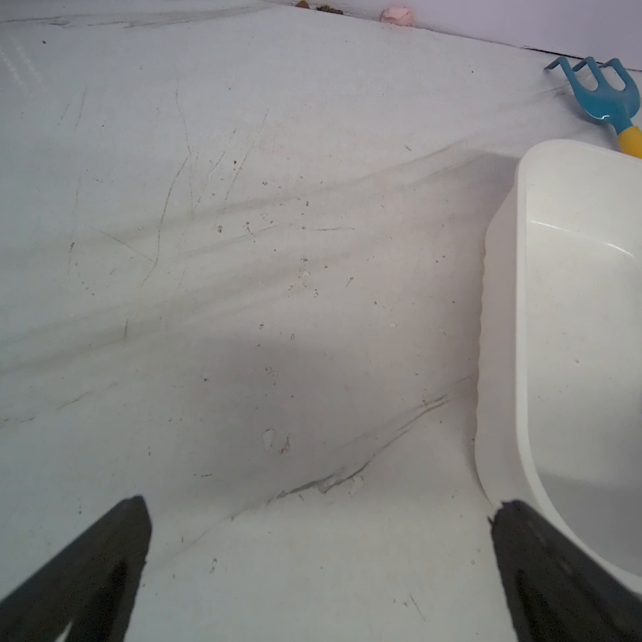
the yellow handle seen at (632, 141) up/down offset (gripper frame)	Up 7 cm.
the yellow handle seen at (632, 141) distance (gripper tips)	42 cm.
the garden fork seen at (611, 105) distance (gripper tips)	45 cm.
